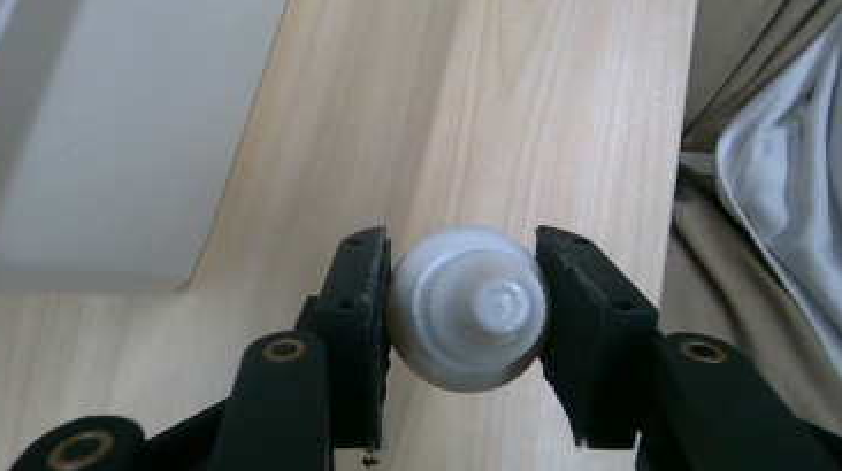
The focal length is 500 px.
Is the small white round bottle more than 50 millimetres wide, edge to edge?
No
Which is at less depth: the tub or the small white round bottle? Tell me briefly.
It's the small white round bottle.
